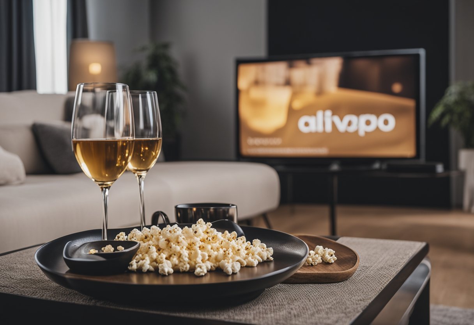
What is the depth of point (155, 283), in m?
0.584
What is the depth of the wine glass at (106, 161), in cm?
64.8
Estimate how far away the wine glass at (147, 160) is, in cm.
78.4
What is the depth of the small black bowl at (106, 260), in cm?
60.5
